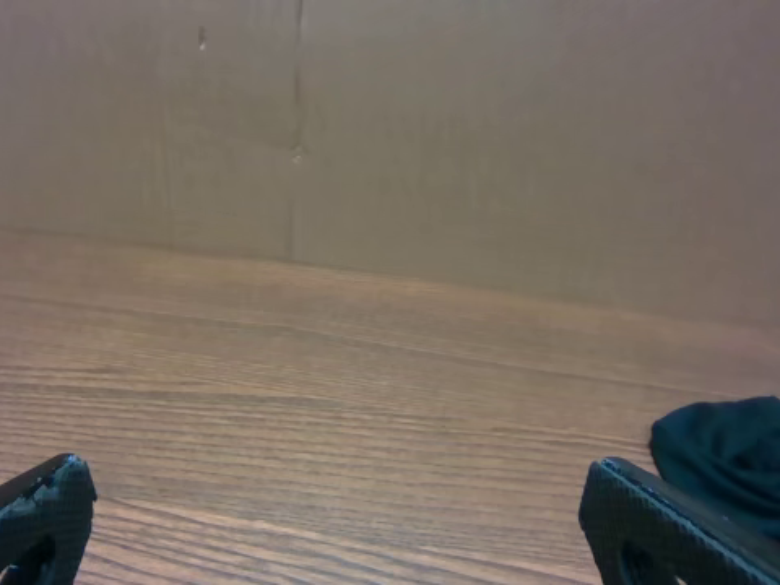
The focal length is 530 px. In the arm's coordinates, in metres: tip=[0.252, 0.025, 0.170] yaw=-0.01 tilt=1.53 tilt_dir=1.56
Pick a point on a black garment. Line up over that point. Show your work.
Black garment: pixel (758, 455)
Going straight down, the gripper lands: below the picture
Gap right in the picture ≈ 0.305 m
Gap up in the picture ≈ 0.203 m
Picture right, in the arm's axes = (cos(yaw), sin(yaw)) = (cos(-0.01), sin(-0.01)) = (1.000, -0.010)
Picture up, in the arm's axes = (-sin(yaw), cos(yaw)) = (0.010, 1.000)
Move = gap right · picture right + gap up · picture up = 0.305 · (1.000, -0.010) + 0.203 · (0.010, 1.000) = (0.307, 0.200) m
New position = tip + move = (0.252, 0.025) + (0.307, 0.200) = (0.559, 0.225) m
Length of the move = √(0.307² + 0.200²) = 0.366 m
Lined up before moving (within 0.02 m)? 0.366 ≥ 0.02, so no
